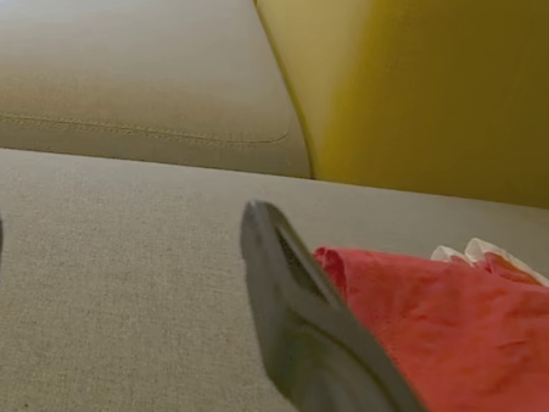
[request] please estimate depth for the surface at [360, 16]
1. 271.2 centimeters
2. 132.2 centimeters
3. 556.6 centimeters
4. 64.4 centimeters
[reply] 4.
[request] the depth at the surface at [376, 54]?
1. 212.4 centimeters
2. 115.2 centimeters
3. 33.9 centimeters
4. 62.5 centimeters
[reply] 4.
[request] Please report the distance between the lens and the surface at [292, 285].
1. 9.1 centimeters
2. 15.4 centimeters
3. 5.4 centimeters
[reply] 1.
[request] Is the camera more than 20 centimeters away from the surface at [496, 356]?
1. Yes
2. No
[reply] 1.
